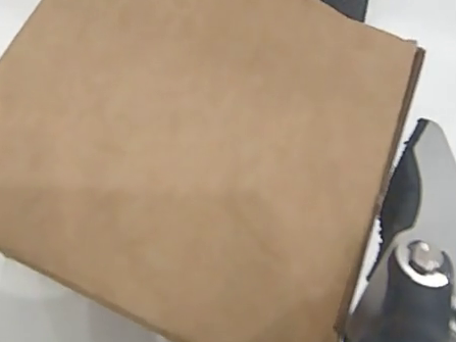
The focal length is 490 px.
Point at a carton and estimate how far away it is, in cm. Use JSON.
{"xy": [174, 164], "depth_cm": 9.2}
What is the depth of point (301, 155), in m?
0.096
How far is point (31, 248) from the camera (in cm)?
8.4
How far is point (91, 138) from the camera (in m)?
0.092
